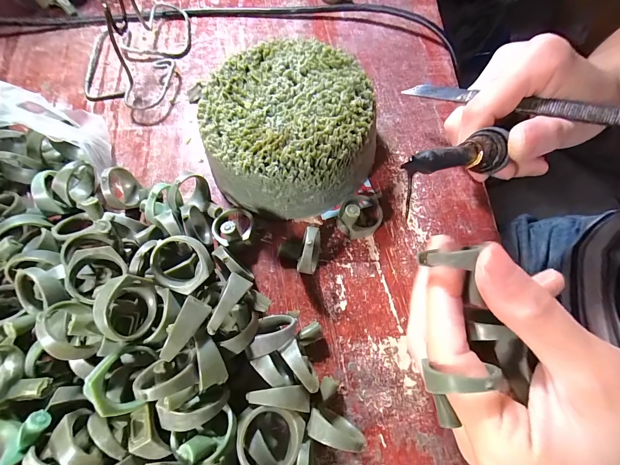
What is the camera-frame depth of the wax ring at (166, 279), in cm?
14.3
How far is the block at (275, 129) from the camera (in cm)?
18.2
